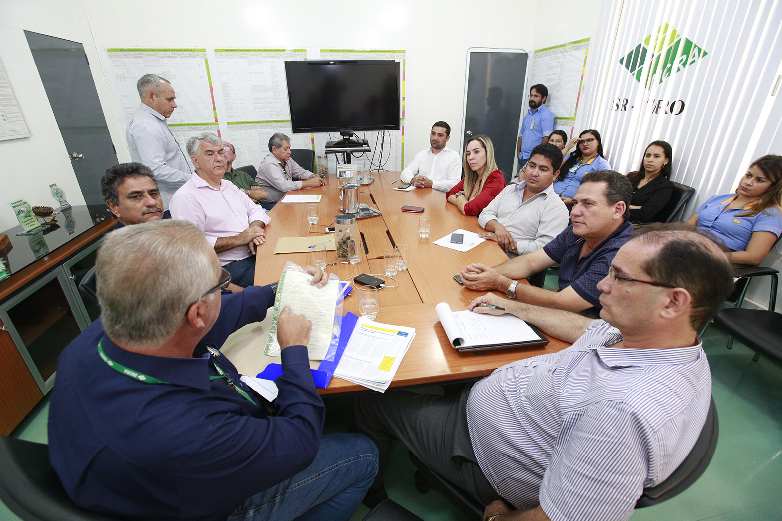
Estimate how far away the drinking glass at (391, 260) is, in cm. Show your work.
Endpoints: (391, 248), (390, 277)
Real size ≈ 16.6 cm
Size in pixels = √((391 − 390)² + (277 − 248)²) = 29 px
Focal length ≈ 340 px
Depth = focal length × real size ÷ size in pixels = 340 × 16.6 ÷ 29 = 194.6 cm
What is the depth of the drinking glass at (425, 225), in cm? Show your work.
Endpoints: (424, 215), (424, 238)
Real size ≈ 16.7 cm
Size in pixels = 238 − 215 = 23 px
Depth = focal length × real size ÷ size in pixels = 340 × 16.7 ÷ 23 = 246.9 cm
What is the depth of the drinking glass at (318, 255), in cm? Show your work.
Endpoints: (322, 243), (322, 270)
Real size ≈ 15.2 cm
Size in pixels = 270 − 243 = 27 px
Depth = focal length × real size ÷ size in pixels = 340 × 15.2 ÷ 27 = 191.4 cm
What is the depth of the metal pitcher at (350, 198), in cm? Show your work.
Endpoints: (349, 182), (349, 213)
Real size ≈ 24.7 cm
Size in pixels = 213 − 182 = 31 px
Depth = focal length × real size ÷ size in pixels = 340 × 24.7 ÷ 31 = 270.9 cm
